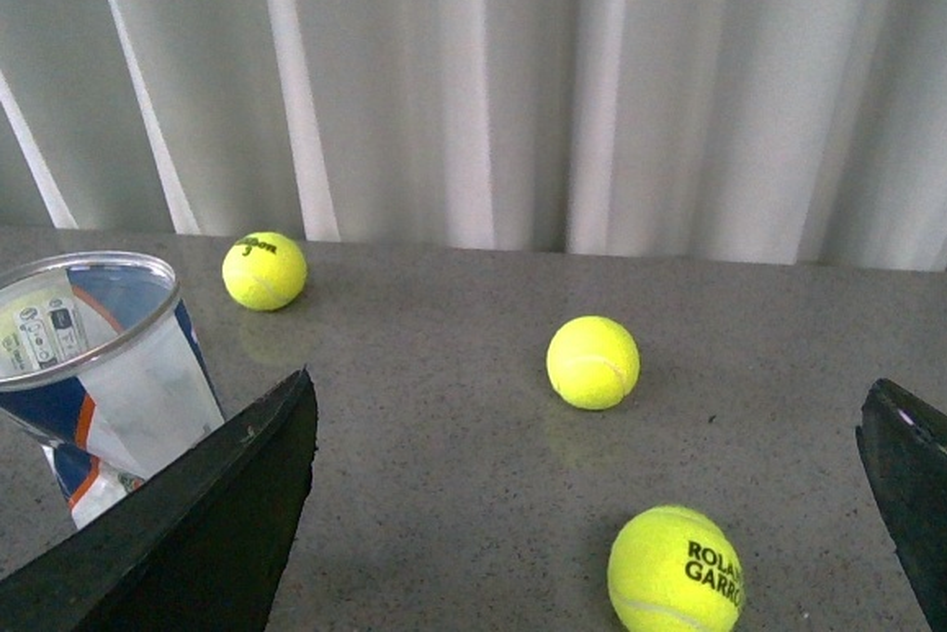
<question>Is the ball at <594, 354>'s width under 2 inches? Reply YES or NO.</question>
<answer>NO</answer>
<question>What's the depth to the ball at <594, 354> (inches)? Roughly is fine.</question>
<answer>approximately 18 inches</answer>
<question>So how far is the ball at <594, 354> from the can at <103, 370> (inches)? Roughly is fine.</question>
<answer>approximately 12 inches</answer>
